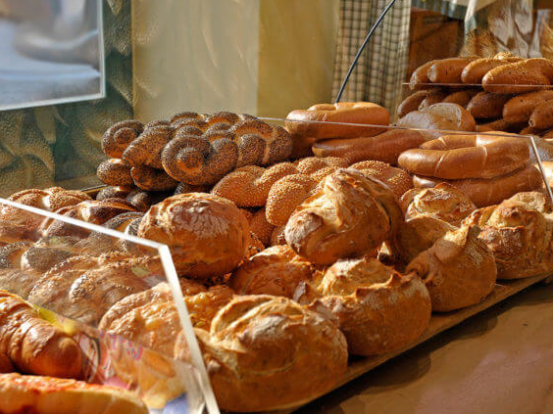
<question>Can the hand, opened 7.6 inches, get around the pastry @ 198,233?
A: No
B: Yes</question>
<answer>B</answer>
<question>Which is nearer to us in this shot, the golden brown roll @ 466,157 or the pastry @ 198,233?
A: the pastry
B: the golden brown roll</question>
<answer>A</answer>
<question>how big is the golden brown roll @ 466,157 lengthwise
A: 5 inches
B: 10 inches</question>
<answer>A</answer>
